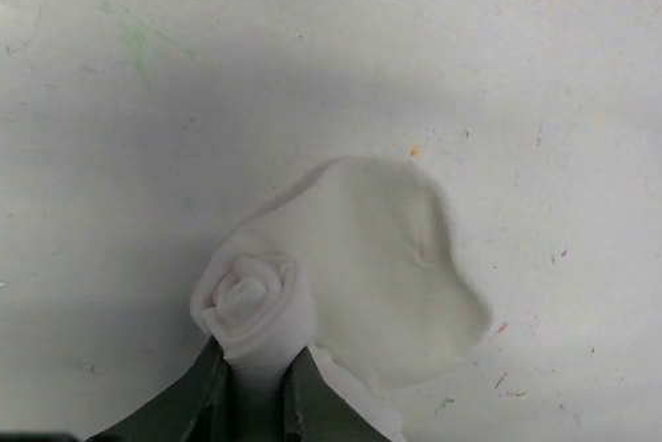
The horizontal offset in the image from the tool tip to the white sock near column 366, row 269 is 3 cm right.
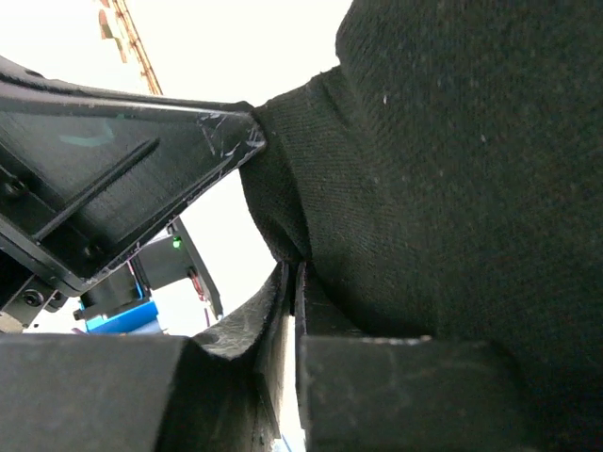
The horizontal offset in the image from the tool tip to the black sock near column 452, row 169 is 3 cm right.
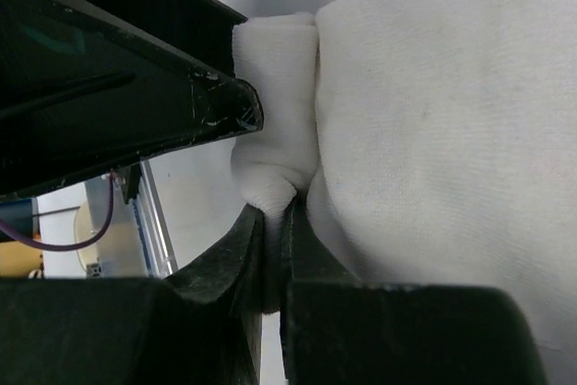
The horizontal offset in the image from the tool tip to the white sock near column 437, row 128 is 4 cm right.
